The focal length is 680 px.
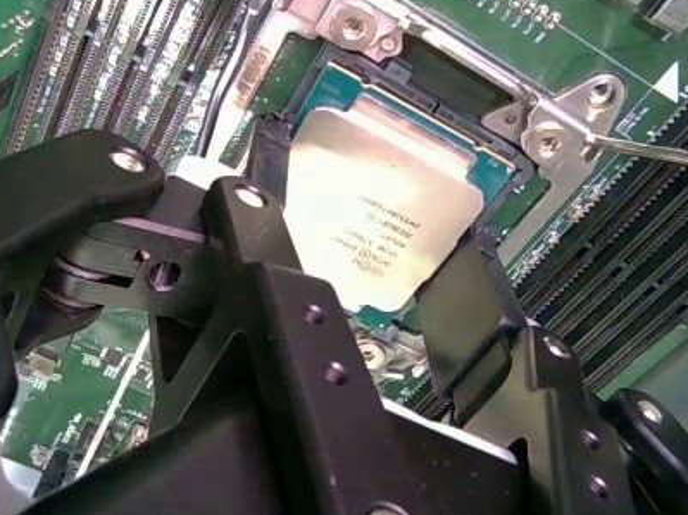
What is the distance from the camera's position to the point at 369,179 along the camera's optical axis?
14.2cm

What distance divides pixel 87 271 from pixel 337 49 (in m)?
0.07

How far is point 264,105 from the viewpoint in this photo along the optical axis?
0.465ft

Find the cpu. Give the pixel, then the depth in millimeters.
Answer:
(383, 217), 147 millimeters

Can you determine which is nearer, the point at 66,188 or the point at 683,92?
the point at 66,188

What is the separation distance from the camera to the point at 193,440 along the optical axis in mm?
69

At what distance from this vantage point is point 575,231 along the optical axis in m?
0.16

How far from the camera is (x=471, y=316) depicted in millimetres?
134

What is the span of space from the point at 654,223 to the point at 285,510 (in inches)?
4.71

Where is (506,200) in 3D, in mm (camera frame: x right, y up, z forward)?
(36, 13, 154)

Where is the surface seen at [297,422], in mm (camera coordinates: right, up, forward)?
(-5, -17, 70)

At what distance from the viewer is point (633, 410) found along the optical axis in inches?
4.65

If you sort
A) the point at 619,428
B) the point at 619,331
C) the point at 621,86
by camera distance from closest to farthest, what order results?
the point at 619,428 < the point at 621,86 < the point at 619,331

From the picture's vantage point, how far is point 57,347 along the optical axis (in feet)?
0.61

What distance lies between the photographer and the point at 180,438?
0.227ft

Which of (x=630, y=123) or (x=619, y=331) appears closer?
(x=630, y=123)

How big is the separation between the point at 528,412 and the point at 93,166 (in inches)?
2.90

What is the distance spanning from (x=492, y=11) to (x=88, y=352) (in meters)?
0.14
